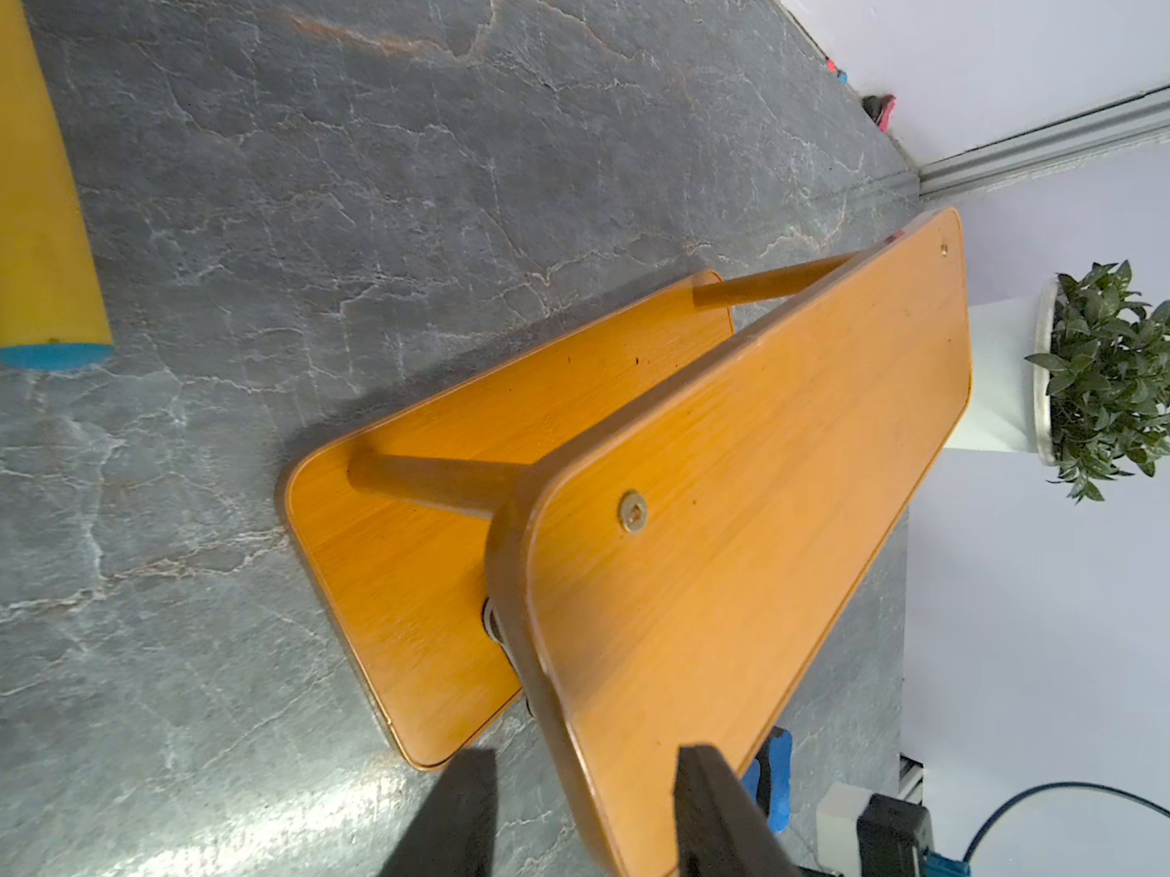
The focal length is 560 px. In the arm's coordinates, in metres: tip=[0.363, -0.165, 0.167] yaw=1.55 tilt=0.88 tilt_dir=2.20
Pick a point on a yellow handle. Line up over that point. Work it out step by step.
Yellow handle: at (26, 241)
Spot straight below the gripper: (576, 776)
Error right in the image ≈ -0.069 m
Error up in the image ≈ 0.103 m
Image right, in the arm's axes = (cos(yaw), sin(yaw)) = (cos(1.55), sin(1.55)) = (0.021, 1.000)
Image up, in the arm's axes = (-sin(yaw), cos(yaw)) = (-1.000, 0.021)
Move = error right * image right + error up * image up = -0.069 * (0.021, 1.000) + 0.103 * (-1.000, 0.021) = (-0.104, -0.067) m
Target = tip + move = (0.363, -0.165) + (-0.104, -0.067) = (0.259, -0.232) m
Distance to move = sqrt((-0.104)^2 + (-0.067)^2) = 0.124 m
Lined up to begin with (within 0.02 m)? 0.124 >= 0.02, so no
